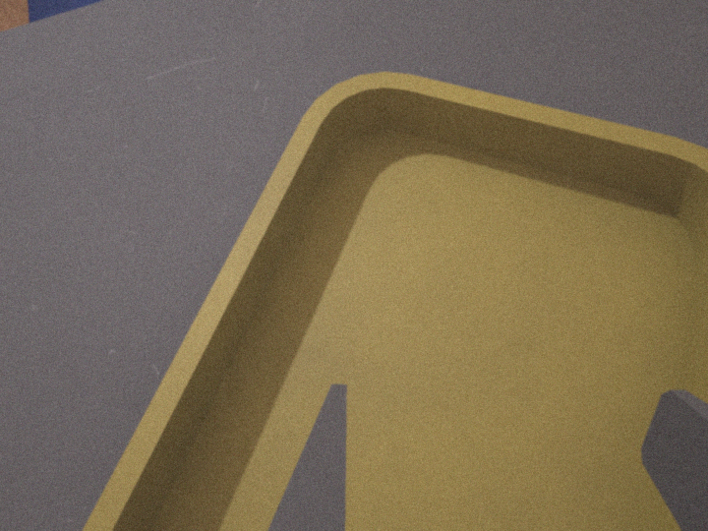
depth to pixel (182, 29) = 23.5 centimeters.
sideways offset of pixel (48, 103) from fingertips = 17.4 centimeters to the left.
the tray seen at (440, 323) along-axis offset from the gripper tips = 6.9 centimeters.
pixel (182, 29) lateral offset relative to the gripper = 11.4 centimeters to the left.
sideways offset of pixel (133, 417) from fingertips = 10.5 centimeters to the left.
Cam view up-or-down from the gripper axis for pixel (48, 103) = Up.
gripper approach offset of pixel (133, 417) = 5.5 centimeters.
